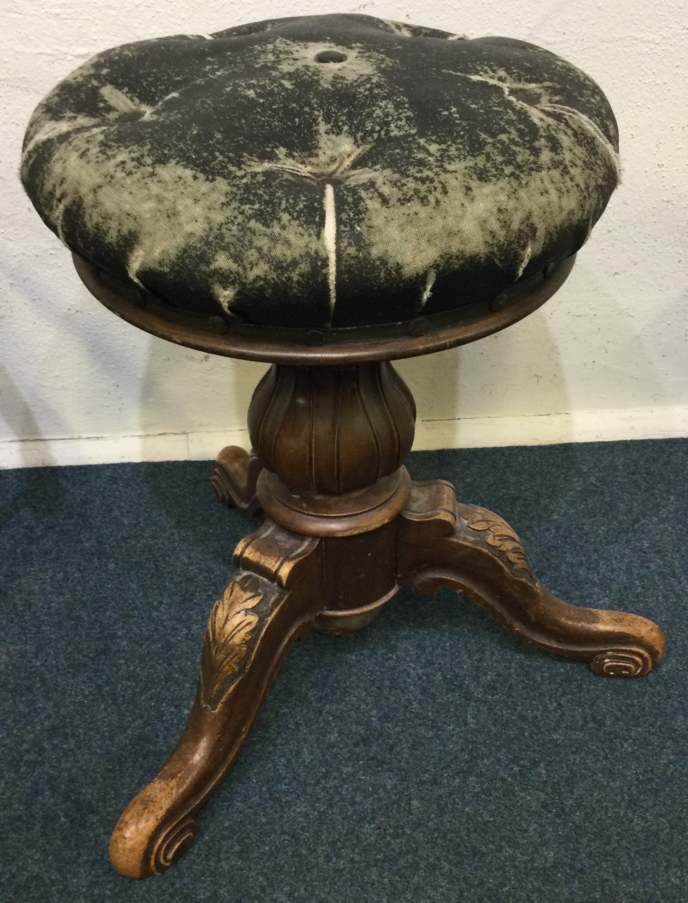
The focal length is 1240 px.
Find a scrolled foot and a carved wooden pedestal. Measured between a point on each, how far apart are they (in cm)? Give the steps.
Scrolled foot: at (224, 692), depth ≈ 86.8 cm
Carved wooden pedestal: at (340, 574), depth ≈ 92.9 cm
Difference across the image ≈ 11.2 cm
Depth difference = 92.9 − 86.8 = 6.1 cm
Distance = √(difference across the image² + depth difference²) = √(11.2² + 6.1²) = 12.8 cm
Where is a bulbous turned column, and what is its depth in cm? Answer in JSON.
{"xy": [331, 446], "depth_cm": 85.1}
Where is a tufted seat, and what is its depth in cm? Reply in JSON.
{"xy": [324, 169], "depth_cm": 71.9}
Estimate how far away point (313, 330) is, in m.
0.703
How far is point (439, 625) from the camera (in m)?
1.024
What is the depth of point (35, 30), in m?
0.955
